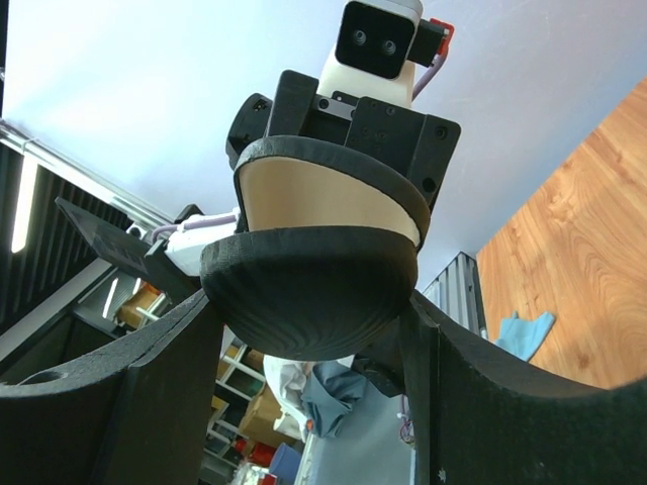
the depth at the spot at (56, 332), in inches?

Roughly 170.9in.

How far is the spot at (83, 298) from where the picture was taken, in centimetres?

Roughly 437.0cm.

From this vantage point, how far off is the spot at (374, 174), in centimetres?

Roughly 12.4cm.

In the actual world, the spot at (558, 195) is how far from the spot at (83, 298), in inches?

Roughly 184.8in.

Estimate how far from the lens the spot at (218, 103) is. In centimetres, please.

Roughly 77.2cm.

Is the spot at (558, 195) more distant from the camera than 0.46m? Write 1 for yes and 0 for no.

1

